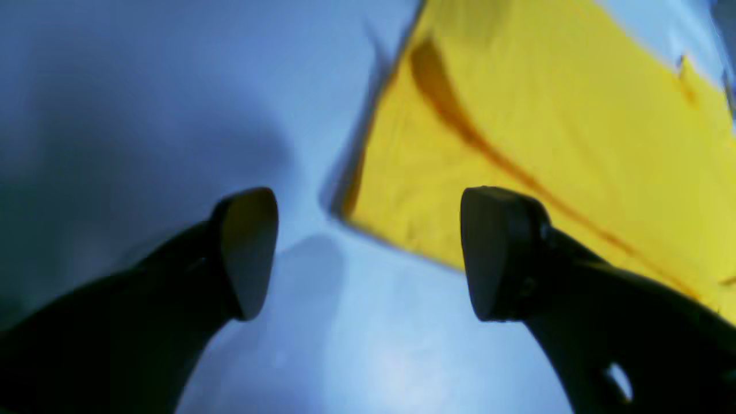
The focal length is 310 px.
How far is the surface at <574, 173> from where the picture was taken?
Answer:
0.261 m
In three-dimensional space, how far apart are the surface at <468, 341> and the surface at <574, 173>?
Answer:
0.174 m
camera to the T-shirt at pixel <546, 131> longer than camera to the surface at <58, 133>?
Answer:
Yep
